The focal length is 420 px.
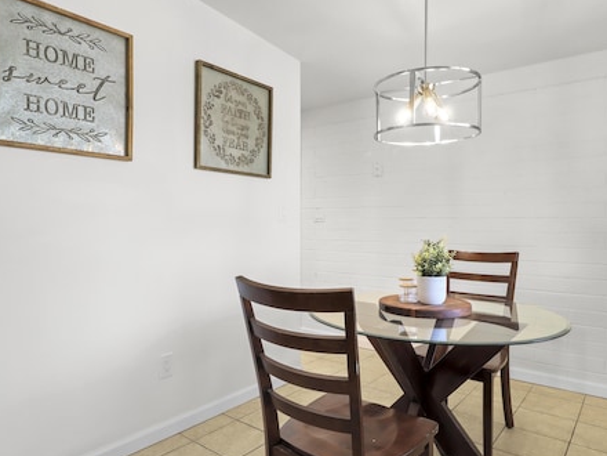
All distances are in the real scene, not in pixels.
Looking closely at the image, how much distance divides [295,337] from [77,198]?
128 cm

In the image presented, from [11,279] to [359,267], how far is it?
298cm

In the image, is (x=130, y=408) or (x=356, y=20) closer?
(x=130, y=408)

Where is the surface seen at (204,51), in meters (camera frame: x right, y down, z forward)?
(-0.57, -1.01, 2.43)

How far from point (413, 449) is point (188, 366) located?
4.69ft

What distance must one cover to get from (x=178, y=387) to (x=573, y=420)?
2.33 meters

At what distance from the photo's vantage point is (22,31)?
5.41 ft

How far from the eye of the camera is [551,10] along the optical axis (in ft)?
8.02

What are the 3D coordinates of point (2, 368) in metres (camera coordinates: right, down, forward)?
(-1.17, 0.55, 1.61)

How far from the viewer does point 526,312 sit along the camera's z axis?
1.96 metres

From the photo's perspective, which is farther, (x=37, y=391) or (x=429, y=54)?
(x=429, y=54)

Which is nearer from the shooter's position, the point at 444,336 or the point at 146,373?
the point at 444,336

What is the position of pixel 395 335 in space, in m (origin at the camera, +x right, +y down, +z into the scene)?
(0.33, 0.38, 1.50)

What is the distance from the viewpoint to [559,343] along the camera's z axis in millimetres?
3080

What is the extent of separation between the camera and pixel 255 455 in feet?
6.80

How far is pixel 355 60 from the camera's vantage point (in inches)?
125

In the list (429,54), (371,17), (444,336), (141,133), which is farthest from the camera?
(429,54)

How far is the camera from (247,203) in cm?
275

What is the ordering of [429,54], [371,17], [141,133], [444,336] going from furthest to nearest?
1. [429,54]
2. [371,17]
3. [141,133]
4. [444,336]

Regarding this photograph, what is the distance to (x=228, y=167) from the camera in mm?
2581

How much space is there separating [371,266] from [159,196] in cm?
234

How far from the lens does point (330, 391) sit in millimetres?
1156

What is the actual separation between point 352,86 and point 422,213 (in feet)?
4.17
